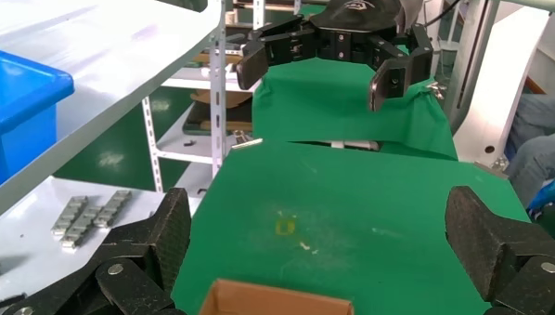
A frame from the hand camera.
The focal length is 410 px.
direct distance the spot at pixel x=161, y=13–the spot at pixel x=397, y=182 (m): 0.537
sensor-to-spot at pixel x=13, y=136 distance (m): 0.297
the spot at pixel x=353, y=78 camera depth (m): 1.309
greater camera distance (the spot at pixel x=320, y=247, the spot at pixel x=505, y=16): spot at pixel x=505, y=16
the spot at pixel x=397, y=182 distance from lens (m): 0.801
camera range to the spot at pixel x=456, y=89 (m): 1.874
